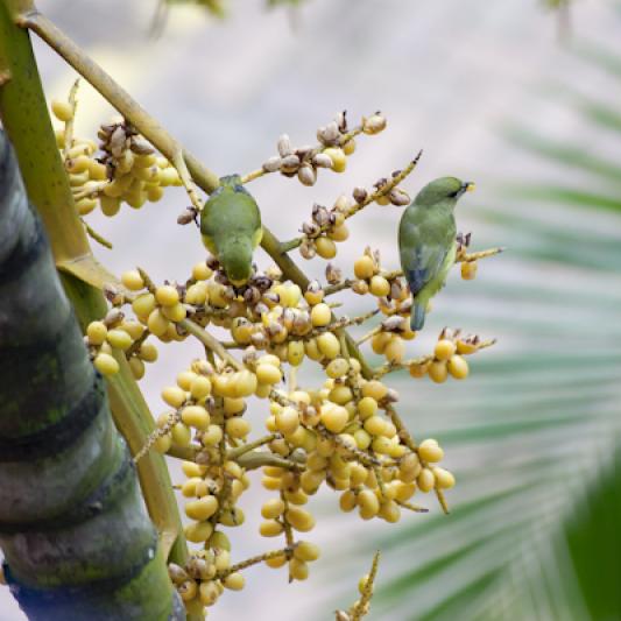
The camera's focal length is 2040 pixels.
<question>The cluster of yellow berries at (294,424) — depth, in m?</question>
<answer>1.234</answer>
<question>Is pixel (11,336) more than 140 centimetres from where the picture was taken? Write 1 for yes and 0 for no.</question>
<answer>0</answer>
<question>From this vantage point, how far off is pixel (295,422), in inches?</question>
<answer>48.6</answer>
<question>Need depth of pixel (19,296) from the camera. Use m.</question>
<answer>1.083</answer>
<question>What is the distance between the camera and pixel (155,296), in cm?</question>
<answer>121.4</answer>
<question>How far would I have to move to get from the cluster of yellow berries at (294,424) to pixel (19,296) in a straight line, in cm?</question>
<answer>21.5</answer>
